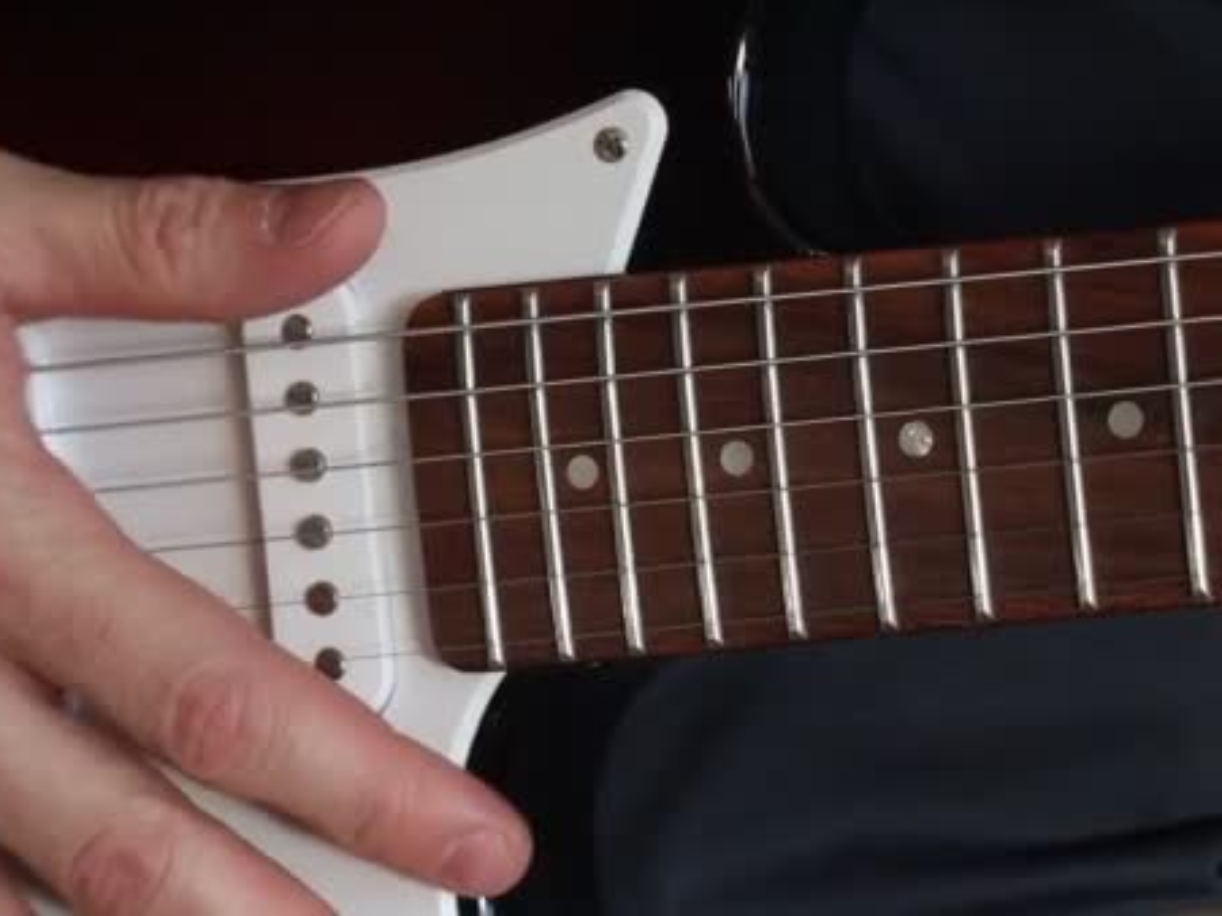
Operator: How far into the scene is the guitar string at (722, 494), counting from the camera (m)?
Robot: about 0.460 m
